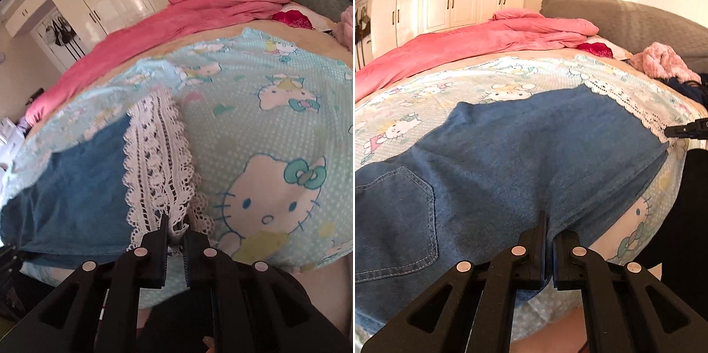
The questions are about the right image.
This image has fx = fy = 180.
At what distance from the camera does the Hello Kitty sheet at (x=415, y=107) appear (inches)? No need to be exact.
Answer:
Approximately 11 in.
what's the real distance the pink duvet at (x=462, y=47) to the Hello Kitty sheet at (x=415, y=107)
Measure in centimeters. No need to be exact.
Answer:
51 cm
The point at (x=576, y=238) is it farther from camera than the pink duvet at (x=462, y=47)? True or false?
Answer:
False.
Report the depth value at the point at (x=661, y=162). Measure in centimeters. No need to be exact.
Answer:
It's roughly 18 cm from the lens.
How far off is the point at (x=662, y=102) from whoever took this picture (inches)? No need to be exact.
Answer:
It's roughly 14 in from the lens.
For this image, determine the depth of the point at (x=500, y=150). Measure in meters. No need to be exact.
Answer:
The point at (x=500, y=150) sits about 0.17 m away.
